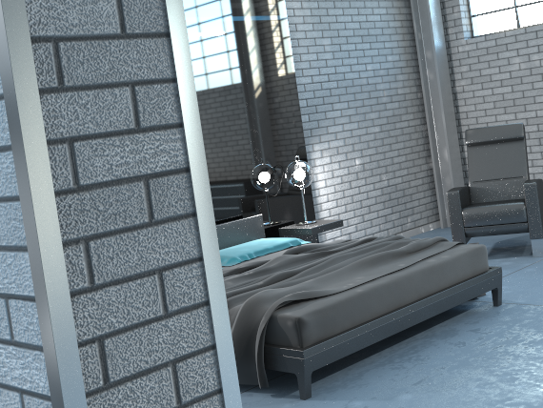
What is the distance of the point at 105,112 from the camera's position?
125cm

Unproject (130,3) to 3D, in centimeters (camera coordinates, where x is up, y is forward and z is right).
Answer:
(31, 128, -22)

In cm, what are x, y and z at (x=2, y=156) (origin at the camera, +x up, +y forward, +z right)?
(7, 121, -38)

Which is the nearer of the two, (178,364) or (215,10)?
(178,364)

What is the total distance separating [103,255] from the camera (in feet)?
4.07

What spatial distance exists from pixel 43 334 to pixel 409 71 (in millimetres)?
8263

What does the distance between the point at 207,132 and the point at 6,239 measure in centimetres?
575

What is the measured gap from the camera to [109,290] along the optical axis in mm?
1244

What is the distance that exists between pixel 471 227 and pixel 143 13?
20.3 ft

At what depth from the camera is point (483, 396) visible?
13.3 feet

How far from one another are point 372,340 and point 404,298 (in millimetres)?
393

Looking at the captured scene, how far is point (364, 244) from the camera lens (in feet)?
19.3

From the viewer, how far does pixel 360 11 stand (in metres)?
8.56

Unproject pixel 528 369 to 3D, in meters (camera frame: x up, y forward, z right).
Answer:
(-0.84, 4.32, 1.30)

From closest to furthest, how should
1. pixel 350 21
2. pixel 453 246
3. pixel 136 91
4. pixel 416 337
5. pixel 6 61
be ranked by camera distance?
pixel 6 61 < pixel 136 91 < pixel 416 337 < pixel 453 246 < pixel 350 21

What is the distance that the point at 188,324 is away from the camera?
1341mm

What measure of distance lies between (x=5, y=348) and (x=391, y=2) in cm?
815

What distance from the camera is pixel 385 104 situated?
8.80 meters

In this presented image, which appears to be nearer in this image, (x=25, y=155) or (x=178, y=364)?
(x=25, y=155)

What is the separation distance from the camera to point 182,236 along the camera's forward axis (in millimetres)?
1338

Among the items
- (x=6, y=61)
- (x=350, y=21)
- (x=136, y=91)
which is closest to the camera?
(x=6, y=61)

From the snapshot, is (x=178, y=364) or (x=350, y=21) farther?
(x=350, y=21)

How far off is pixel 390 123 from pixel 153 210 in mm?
7722
